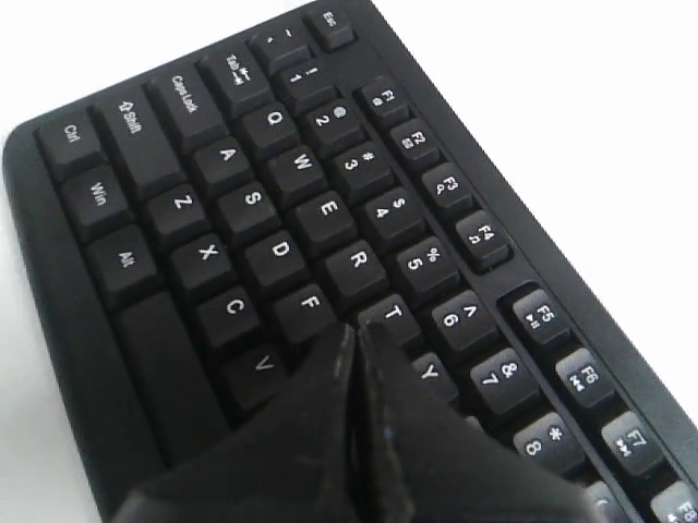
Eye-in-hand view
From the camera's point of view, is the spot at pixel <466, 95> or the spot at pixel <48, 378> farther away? spot at pixel <466, 95>
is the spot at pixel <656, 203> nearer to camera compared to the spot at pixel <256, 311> no
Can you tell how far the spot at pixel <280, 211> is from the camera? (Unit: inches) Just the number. 6.5
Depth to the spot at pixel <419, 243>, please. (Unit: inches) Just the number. 6.2
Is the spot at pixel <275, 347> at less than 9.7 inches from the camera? yes
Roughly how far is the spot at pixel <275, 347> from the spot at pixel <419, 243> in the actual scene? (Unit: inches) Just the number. 2.0
